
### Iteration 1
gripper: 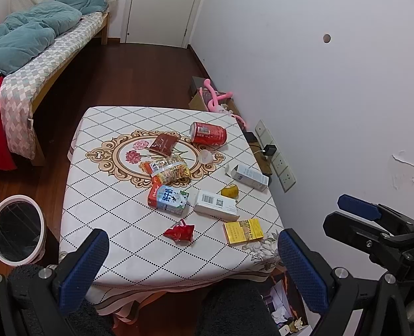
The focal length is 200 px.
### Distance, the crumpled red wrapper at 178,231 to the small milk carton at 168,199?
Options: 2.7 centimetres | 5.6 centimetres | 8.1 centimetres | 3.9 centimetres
8.1 centimetres

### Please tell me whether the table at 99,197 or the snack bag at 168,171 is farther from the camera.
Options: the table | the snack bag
the snack bag

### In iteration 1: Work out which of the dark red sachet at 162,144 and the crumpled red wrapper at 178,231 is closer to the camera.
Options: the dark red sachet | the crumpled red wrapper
the crumpled red wrapper

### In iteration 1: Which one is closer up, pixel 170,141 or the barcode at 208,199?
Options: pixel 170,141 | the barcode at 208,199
the barcode at 208,199


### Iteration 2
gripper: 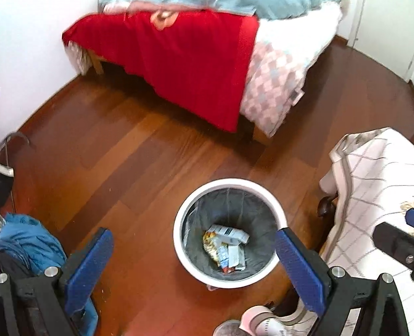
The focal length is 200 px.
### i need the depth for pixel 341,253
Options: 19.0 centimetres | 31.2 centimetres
31.2 centimetres

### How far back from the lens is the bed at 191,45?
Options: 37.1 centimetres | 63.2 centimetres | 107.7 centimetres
63.2 centimetres

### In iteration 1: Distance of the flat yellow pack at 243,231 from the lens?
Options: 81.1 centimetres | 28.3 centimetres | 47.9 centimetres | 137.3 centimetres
47.9 centimetres

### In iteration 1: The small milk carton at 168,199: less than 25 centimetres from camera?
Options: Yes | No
No

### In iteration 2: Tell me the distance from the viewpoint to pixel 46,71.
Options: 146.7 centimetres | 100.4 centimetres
100.4 centimetres

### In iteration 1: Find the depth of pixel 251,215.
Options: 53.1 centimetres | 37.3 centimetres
53.1 centimetres

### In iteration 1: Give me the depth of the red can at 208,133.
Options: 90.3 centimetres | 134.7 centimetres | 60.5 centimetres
60.5 centimetres

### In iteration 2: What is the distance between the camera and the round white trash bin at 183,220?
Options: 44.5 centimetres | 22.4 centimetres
44.5 centimetres

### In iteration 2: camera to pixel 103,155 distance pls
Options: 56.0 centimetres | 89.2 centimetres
89.2 centimetres

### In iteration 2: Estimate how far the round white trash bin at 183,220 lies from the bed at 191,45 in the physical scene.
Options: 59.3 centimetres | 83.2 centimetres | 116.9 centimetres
59.3 centimetres

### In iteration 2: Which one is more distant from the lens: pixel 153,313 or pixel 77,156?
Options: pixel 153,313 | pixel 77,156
pixel 77,156

